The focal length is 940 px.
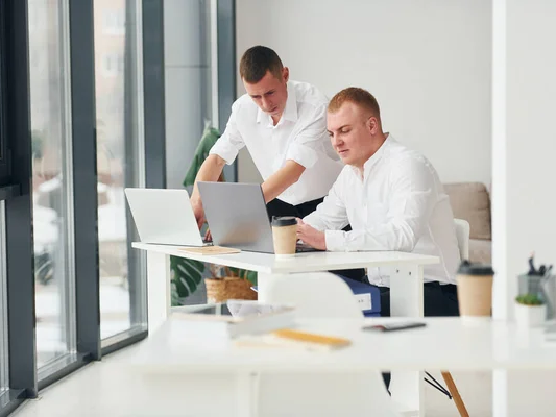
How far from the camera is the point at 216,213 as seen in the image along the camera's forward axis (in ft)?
12.7

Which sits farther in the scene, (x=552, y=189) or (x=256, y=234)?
(x=256, y=234)

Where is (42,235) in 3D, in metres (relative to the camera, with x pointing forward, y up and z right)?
(4.75, -0.13, -1.18)

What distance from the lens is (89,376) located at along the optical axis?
4821mm

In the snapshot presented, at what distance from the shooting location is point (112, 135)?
18.3 feet

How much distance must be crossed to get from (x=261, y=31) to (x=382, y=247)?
13.3 feet

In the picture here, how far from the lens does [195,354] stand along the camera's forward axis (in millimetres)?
2012

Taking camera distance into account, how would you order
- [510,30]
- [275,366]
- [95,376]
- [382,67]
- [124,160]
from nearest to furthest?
[275,366]
[510,30]
[95,376]
[124,160]
[382,67]

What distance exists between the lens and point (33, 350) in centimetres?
428

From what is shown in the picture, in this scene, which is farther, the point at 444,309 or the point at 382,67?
the point at 382,67

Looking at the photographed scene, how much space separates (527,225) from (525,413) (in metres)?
0.55

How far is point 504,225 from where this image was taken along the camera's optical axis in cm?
282

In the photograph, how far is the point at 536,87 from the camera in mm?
2758

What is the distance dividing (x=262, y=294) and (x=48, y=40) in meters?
2.18

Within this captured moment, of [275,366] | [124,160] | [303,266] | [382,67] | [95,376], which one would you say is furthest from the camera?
[382,67]

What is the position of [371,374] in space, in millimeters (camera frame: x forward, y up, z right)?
(2684, -473, 267)

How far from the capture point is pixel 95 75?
17.0 feet

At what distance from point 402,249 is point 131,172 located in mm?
2560

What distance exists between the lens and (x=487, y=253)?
672 centimetres

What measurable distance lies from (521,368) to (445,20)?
5.82 metres

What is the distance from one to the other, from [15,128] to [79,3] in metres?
1.11

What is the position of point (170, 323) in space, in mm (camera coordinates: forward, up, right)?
(2314, -282, -263)

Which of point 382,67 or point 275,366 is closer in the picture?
point 275,366
